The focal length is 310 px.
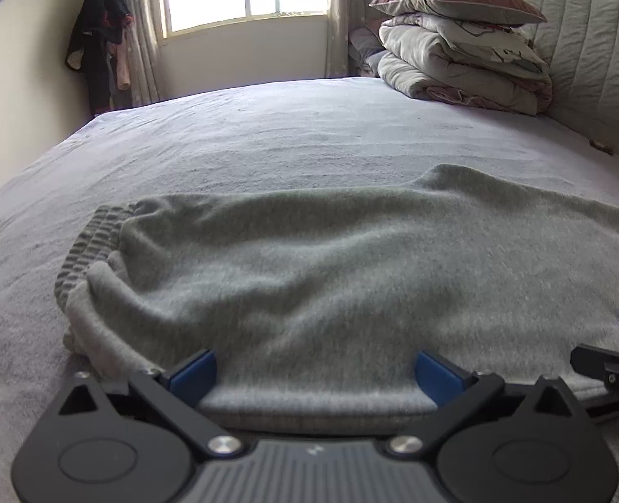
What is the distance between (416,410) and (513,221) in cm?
20.9

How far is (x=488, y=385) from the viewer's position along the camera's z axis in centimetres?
7.4

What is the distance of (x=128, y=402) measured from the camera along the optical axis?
7.4cm

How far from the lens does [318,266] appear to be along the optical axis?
184mm

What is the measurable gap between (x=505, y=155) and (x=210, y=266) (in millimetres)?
475

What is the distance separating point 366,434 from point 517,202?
26.5 cm

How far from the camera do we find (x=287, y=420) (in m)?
0.12

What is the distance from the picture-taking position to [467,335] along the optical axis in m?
0.15

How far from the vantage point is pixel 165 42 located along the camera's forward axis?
1870 millimetres

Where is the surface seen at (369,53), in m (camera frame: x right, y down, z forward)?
(0.403, -1.384, 1.819)

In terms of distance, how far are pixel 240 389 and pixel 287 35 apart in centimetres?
255.2

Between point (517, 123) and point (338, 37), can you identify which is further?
point (338, 37)

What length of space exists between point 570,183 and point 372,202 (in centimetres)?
36.5

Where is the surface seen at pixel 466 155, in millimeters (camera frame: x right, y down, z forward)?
(226, -145, 396)

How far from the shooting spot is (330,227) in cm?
23.2

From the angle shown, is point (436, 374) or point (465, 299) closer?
point (436, 374)

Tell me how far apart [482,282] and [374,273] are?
0.240 feet

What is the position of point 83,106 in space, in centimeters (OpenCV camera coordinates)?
(-172.7, -116.3, 173.4)

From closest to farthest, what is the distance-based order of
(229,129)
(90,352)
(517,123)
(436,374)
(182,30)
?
(436,374), (90,352), (229,129), (517,123), (182,30)

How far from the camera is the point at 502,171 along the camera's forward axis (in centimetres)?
35.4

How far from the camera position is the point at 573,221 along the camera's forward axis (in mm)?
234

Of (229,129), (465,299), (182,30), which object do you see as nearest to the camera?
(465,299)

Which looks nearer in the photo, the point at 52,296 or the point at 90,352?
the point at 90,352
